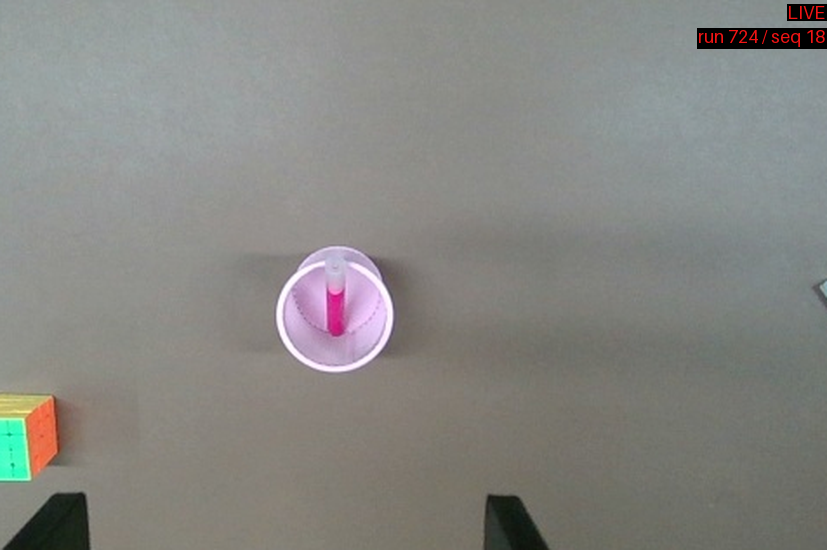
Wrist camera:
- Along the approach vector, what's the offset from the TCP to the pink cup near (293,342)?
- Estimated 14.6 inches.
